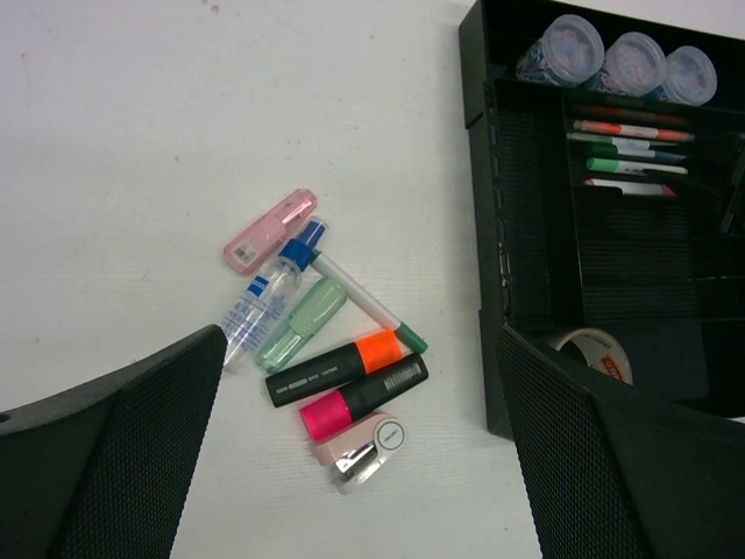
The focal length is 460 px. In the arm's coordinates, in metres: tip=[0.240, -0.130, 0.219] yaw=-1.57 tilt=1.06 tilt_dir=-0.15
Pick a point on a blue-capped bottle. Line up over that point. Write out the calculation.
Blue-capped bottle: at (257, 311)
Going straight down, the gripper lands at: (291, 366)
Error right in the image: about -0.028 m
Error up in the image: about 0.038 m
Image right, in the arm's axes = (cos(yaw), sin(yaw)) = (cos(-1.57), sin(-1.57)) = (0.001, -1.000)
Image up, in the arm's axes = (-sin(yaw), cos(yaw)) = (1.000, 0.001)
Move = error right * image right + error up * image up = -0.028 * (0.001, -1.000) + 0.038 * (1.000, 0.001) = (0.038, 0.028) m
Goal = tip + move = (0.240, -0.130) + (0.038, 0.028) = (0.278, -0.102) m
Distance to move = sqrt(0.038^2 + 0.028^2) = 0.047 m
Lined up before the move (within 0.02 m)? 0.047 >= 0.02, so no
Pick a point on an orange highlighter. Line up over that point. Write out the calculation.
Orange highlighter: at (347, 363)
Going straight down, the gripper lands at: (291, 366)
Error right in the image: about 0.041 m
Error up in the image: about 0.003 m
Image right, in the arm's axes = (cos(yaw), sin(yaw)) = (cos(-1.57), sin(-1.57)) = (0.001, -1.000)
Image up, in the arm's axes = (-sin(yaw), cos(yaw)) = (1.000, 0.001)
Move = error right * image right + error up * image up = 0.041 * (0.001, -1.000) + 0.003 * (1.000, 0.001) = (0.003, -0.041) m
Goal = tip + move = (0.240, -0.130) + (0.003, -0.041) = (0.243, -0.171) m
Distance to move = sqrt(0.003^2 + (-0.041)^2) = 0.041 m
Lined up before the move (within 0.02 m)? 0.041 >= 0.02, so no
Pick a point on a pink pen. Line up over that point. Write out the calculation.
Pink pen: at (277, 226)
Going straight down, the gripper lands at: (291, 366)
Error right in the image: about -0.016 m
Error up in the image: about 0.104 m
Image right, in the arm's axes = (cos(yaw), sin(yaw)) = (cos(-1.57), sin(-1.57)) = (0.001, -1.000)
Image up, in the arm's axes = (-sin(yaw), cos(yaw)) = (1.000, 0.001)
Move = error right * image right + error up * image up = -0.016 * (0.001, -1.000) + 0.104 * (1.000, 0.001) = (0.104, 0.016) m
Goal = tip + move = (0.240, -0.130) + (0.104, 0.016) = (0.344, -0.114) m
Distance to move = sqrt(0.104^2 + 0.016^2) = 0.105 m
Lined up before the move (within 0.02 m)? 0.105 >= 0.02, so no
